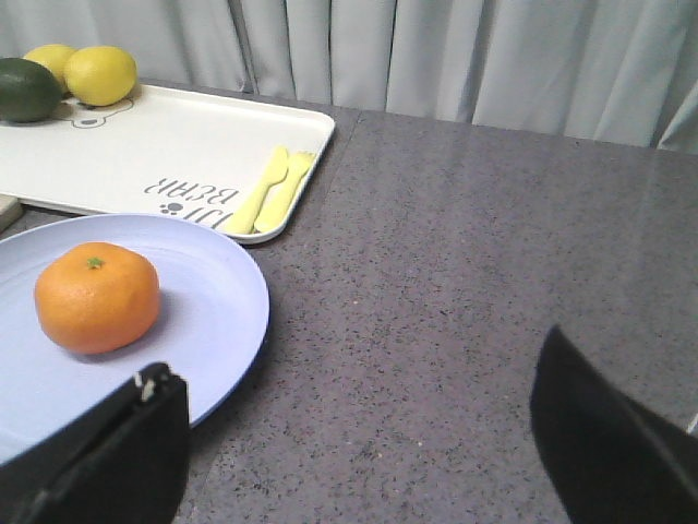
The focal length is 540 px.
1. What's the length of the vector from the spot at pixel (680, 78) to the spot at pixel (188, 37) (mm)?
I'd say 601 mm.
2. depth from camera for the spot at pixel (680, 78)
(in mm)
625 mm from the camera.
3. Estimate the real-world distance between the spot at pixel (314, 212) and the spot at pixel (260, 414). (in mm)
About 223 mm, straight-line.
4. Give me the depth of the spot at pixel (260, 414). (in mm)
It's roughly 330 mm from the lens.
5. Which of the spot at pixel (381, 325) and the spot at pixel (188, 37) is at the greater distance from the camera?
Farther: the spot at pixel (188, 37)
